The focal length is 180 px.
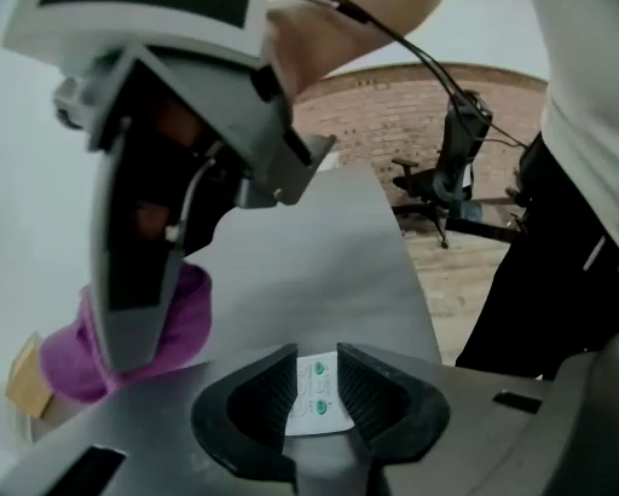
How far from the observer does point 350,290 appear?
0.189 m

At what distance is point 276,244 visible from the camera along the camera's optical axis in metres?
0.318

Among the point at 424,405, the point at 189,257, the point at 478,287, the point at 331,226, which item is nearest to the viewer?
the point at 424,405

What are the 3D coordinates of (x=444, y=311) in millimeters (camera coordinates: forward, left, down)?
(864, -769, 356)

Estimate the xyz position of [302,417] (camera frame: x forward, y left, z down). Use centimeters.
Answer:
(9.7, 0.5, 11.6)

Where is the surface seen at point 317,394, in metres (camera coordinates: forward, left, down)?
(0.109, -0.005, 0.106)

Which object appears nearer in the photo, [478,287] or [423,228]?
[478,287]

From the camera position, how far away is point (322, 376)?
0.120 meters

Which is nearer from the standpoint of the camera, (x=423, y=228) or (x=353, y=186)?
(x=353, y=186)

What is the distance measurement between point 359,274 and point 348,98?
1810 mm

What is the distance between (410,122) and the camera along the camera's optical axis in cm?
132.8

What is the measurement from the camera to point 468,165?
97.8cm

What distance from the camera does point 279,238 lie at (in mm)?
335

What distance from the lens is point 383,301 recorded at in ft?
0.545

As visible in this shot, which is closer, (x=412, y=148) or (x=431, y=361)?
(x=431, y=361)

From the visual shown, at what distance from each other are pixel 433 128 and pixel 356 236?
178.7 centimetres

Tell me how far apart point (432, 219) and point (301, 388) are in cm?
175.6

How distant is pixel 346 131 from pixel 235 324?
1820 millimetres

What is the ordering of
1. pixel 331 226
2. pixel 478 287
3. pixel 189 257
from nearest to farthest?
pixel 331 226 < pixel 189 257 < pixel 478 287

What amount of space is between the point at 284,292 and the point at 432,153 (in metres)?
1.901

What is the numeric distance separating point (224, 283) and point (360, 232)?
22.6 centimetres

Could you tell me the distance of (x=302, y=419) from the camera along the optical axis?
0.096m

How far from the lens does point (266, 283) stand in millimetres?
233
